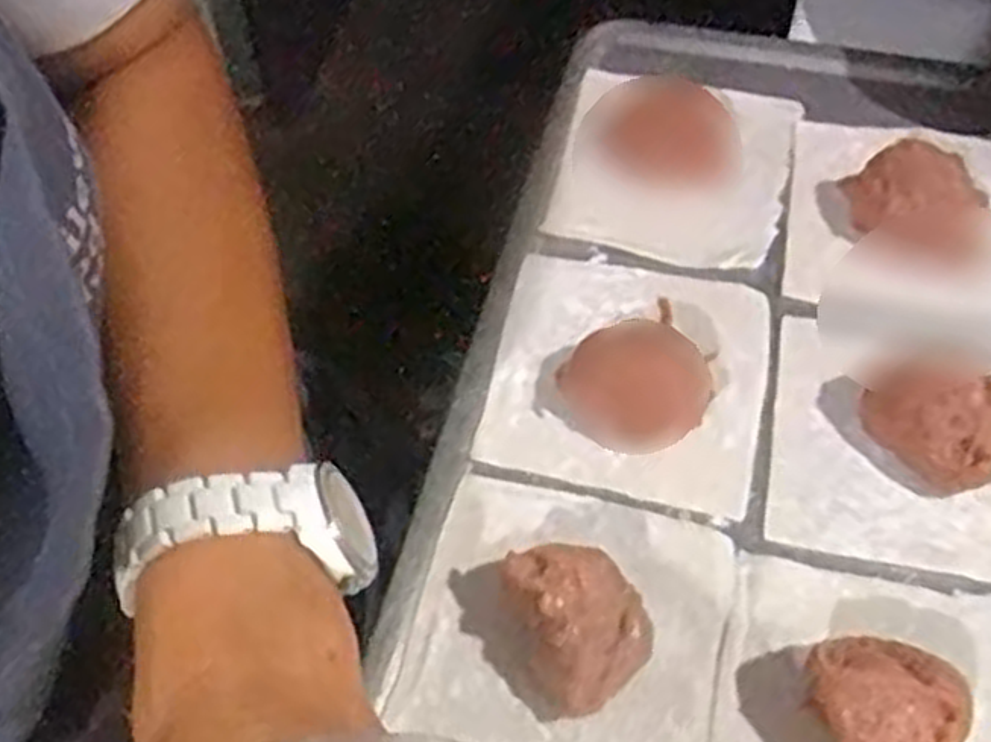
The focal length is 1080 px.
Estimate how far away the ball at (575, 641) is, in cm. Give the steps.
Edge pixels: (575, 544), (575, 718)
True size ≈ 4.3 cm
Size in pixels = 718 − 544 = 174 px
Depth = focal length × true size / size in pixels = 1080 × 4.3 / 174 = 26.7 cm
